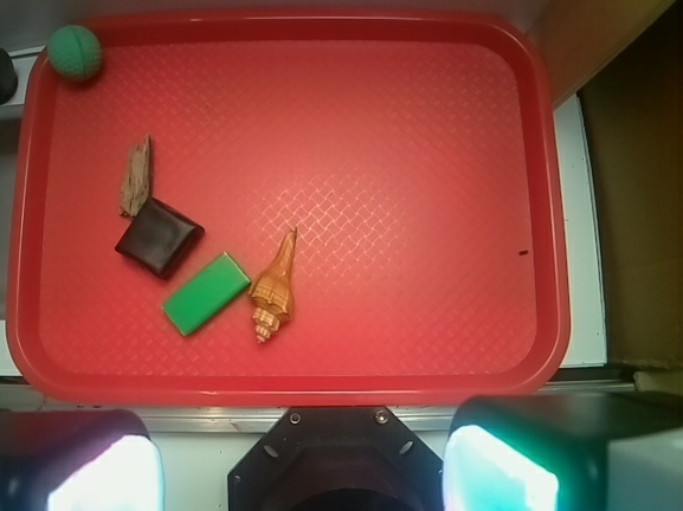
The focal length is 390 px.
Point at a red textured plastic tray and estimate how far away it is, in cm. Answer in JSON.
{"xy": [405, 143], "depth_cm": 30.2}
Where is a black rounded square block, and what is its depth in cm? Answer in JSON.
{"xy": [159, 237], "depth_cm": 27.8}
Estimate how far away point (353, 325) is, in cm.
29.0
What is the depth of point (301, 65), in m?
0.309
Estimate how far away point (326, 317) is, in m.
0.291
